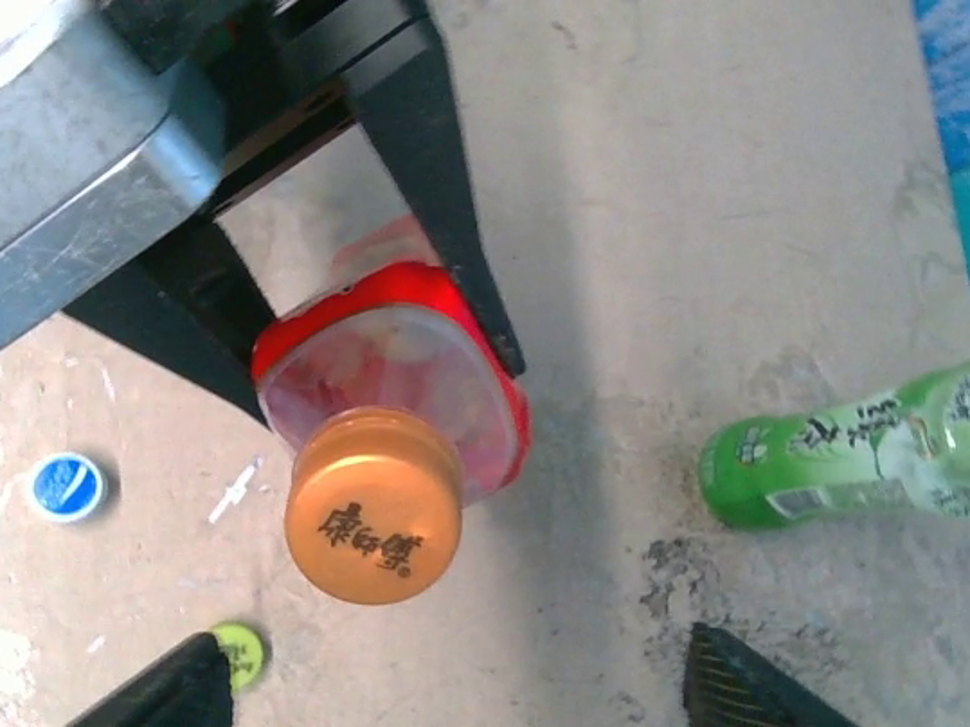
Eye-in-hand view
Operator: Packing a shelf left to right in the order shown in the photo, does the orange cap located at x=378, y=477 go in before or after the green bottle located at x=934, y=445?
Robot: Before
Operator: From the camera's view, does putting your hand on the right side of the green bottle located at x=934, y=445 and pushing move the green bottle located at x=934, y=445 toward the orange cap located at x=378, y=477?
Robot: Yes
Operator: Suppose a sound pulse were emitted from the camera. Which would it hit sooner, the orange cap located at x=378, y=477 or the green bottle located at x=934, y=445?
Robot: The orange cap
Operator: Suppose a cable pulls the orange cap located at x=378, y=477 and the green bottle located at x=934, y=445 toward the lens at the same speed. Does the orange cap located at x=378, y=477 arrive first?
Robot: Yes
